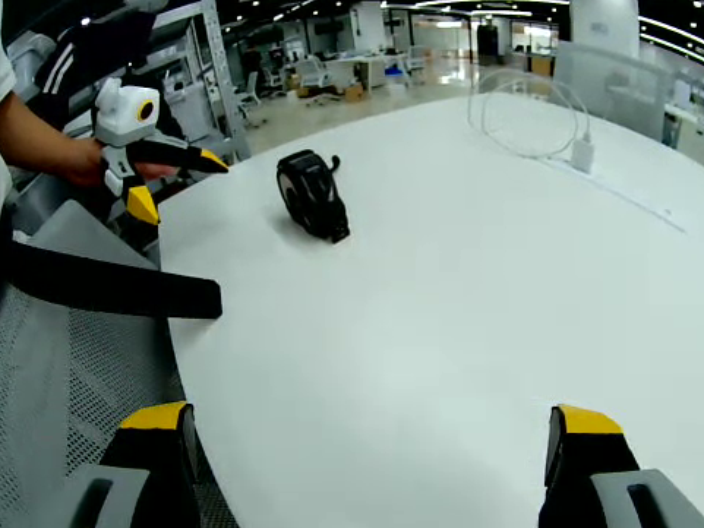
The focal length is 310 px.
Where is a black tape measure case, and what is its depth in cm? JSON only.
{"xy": [305, 176], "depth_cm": 30.5}
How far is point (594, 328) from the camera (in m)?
0.200
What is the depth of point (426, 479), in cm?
14.1
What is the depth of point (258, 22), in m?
4.374
